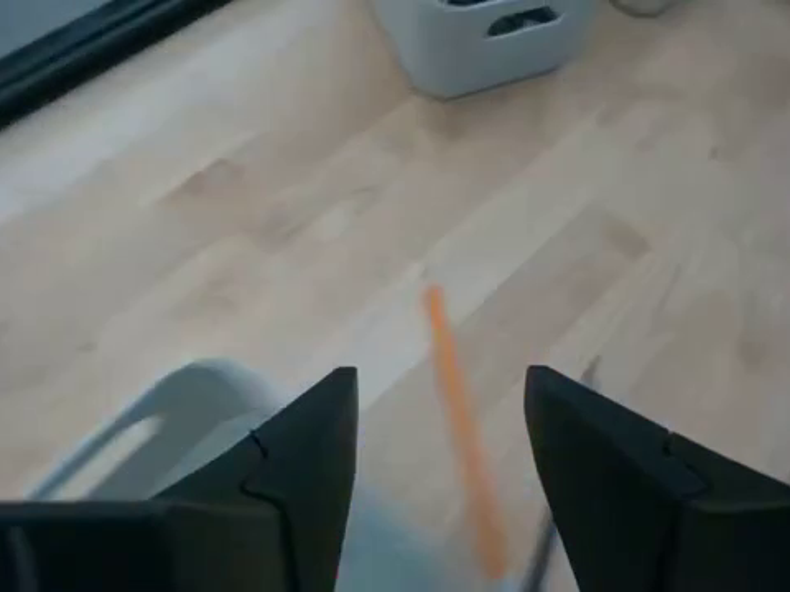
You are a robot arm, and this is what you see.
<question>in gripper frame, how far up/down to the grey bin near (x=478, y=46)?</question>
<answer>9.2 centimeters up</answer>
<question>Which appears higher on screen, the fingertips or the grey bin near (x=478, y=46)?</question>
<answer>the grey bin near (x=478, y=46)</answer>
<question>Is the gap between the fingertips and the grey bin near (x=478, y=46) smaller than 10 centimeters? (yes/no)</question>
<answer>no</answer>
